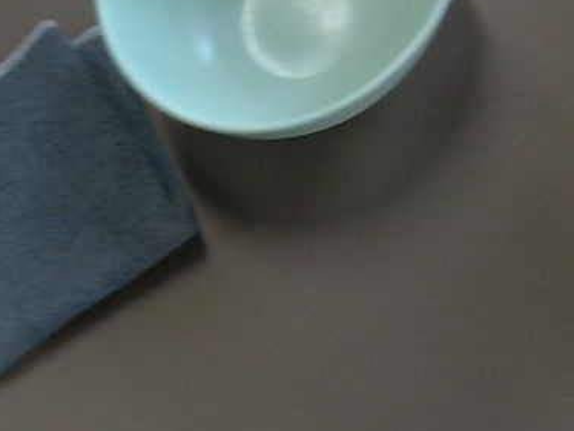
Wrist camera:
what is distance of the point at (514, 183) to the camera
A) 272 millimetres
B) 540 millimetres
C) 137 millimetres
A
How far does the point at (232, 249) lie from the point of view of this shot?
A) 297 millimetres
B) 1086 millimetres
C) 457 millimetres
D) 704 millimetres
A
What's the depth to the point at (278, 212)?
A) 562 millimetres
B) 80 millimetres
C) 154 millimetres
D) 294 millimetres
D
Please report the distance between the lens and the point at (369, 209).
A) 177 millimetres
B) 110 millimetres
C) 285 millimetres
C
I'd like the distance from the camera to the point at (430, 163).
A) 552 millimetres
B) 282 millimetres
B
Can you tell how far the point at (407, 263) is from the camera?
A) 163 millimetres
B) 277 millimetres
B
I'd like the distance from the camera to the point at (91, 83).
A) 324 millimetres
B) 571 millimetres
A
